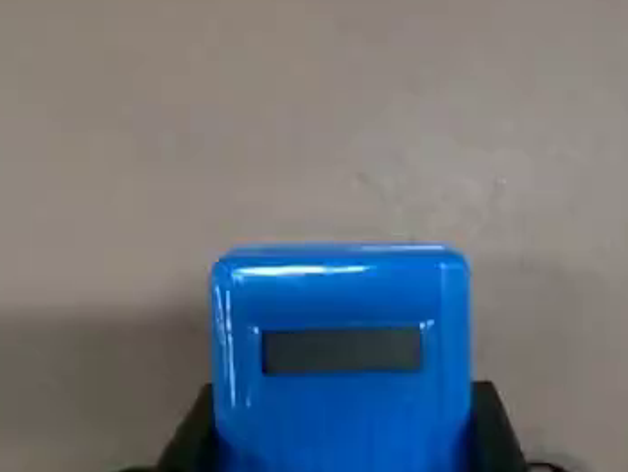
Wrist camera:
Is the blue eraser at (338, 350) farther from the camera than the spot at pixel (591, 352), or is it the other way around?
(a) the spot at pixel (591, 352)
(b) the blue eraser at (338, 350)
(a) the spot at pixel (591, 352)
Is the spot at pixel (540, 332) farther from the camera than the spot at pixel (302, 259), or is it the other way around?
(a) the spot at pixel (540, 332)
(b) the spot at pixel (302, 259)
(a) the spot at pixel (540, 332)
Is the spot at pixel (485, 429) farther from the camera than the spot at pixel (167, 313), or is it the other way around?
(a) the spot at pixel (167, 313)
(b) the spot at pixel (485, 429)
(a) the spot at pixel (167, 313)
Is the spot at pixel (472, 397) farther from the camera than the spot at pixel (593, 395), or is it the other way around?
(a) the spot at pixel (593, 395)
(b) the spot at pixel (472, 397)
(a) the spot at pixel (593, 395)
